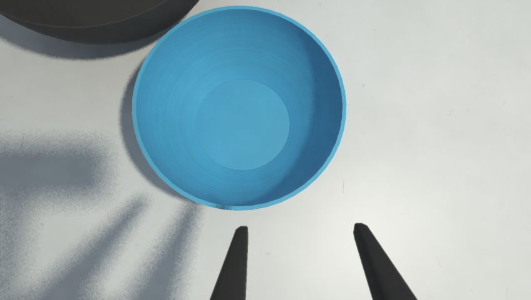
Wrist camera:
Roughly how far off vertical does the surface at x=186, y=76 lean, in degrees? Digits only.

36

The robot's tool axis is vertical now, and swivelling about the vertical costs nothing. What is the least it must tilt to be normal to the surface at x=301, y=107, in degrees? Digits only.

48

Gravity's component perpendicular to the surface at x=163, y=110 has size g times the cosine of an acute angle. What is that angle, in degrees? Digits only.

58

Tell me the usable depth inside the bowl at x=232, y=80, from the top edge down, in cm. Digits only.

5.8

